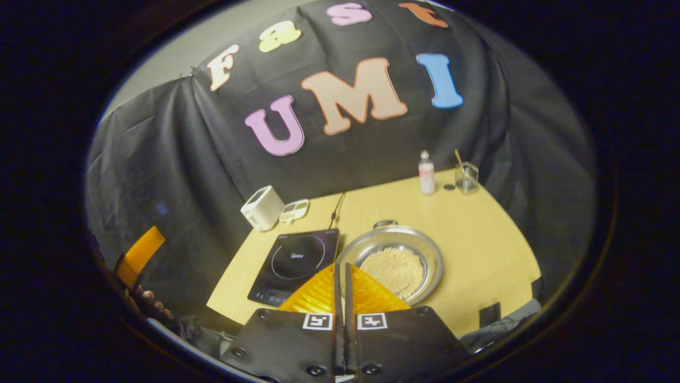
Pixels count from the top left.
Quick check: how far is the spot at pixel (224, 180) from the spot at pixel (339, 321) (centimeters)? Roughly is fine. Write numbers in words.

one hundred two centimetres

Give an estimate of the distance between the spot at pixel (289, 100) and the spot at pixel (428, 205). Report lengths in centimeters. Roughly is fine. Write numbers in words.

seventy-seven centimetres

How far does the spot at pixel (378, 125) sit from the spot at pixel (449, 290) (centimeters)? Roughly is fine. Write numbers in words.

seventy-two centimetres

Relative to the camera, is the spot at pixel (403, 245) nearer than the spot at pixel (339, 321)?

nope

